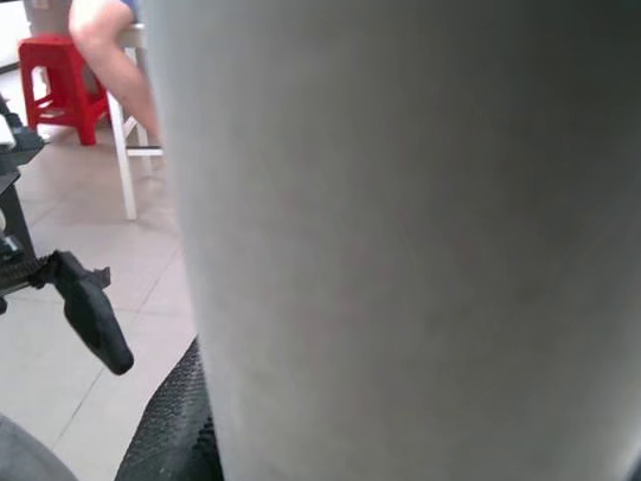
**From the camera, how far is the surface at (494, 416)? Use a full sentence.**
Looking through the camera, the surface at (494, 416) is about 5.4 centimeters away.

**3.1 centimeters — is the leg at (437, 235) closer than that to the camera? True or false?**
false

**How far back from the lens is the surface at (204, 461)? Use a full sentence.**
The surface at (204, 461) appears at a camera distance of 6.4 centimeters.

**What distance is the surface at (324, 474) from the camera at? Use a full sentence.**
Along the camera's viewing axis, the surface at (324, 474) is 6.2 centimeters out.

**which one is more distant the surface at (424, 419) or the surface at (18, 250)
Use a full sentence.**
Of the surface at (424, 419) and the surface at (18, 250), the one sitting further away is the surface at (18, 250).

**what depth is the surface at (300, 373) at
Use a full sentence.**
The camera is separated from the surface at (300, 373) by 5.5 centimeters.

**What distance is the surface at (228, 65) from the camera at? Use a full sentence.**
The range from the camera to the surface at (228, 65) is 4.6 centimeters.

